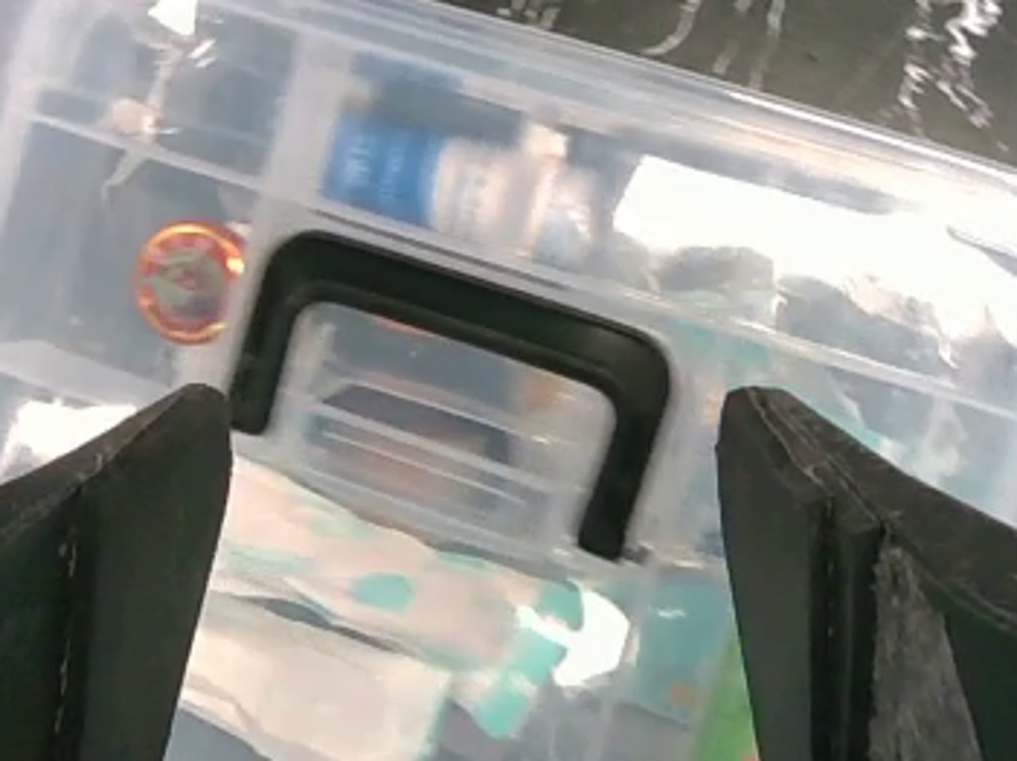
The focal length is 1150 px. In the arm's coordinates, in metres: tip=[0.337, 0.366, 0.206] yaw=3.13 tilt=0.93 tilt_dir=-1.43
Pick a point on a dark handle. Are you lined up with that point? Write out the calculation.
Dark handle: at (315, 268)
Going straight down, the gripper lands at: (538, 385)
Gap right in the image ≈ -0.041 m
Gap up in the image ≈ 0.022 m
Image right, in the arm's axes = (cos(yaw), sin(yaw)) = (cos(3.13), sin(3.13)) = (-1.000, 0.012)
Image up, in the arm's axes = (-sin(yaw), cos(yaw)) = (-0.012, -1.000)
Move = gap right · image right + gap up · image up = -0.041 · (-1.000, 0.012) + 0.022 · (-0.012, -1.000) = (0.041, -0.022) m
Target = tip + move = (0.337, 0.366) + (0.041, -0.022) = (0.378, 0.344) m
Distance to move = √(0.041² + (-0.022)²) = 0.047 m
Lined up (within 0.02 m)? 0.047 ≥ 0.02, so no
